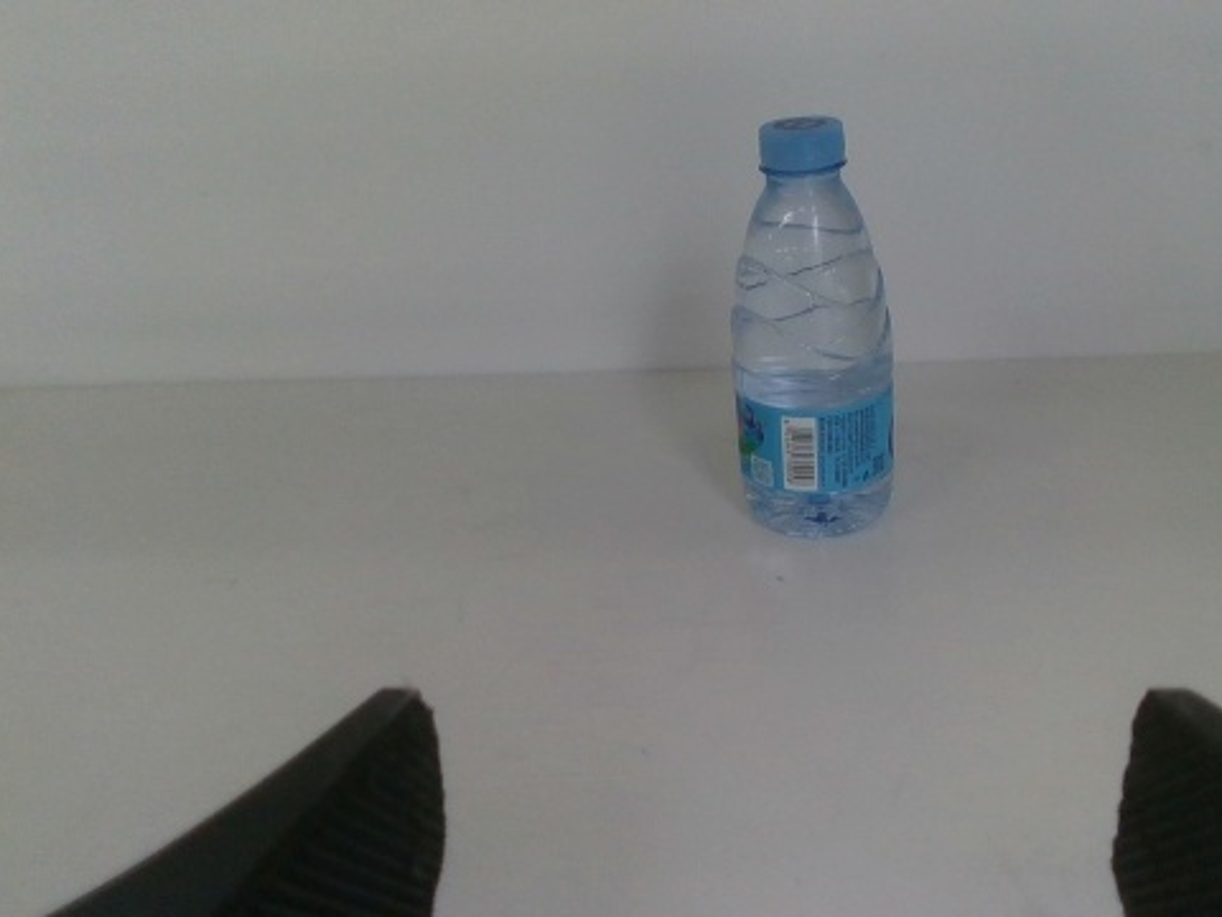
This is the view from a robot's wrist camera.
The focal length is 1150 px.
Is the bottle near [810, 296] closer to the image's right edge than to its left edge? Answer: Yes.
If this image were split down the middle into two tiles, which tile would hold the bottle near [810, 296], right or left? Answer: Right.
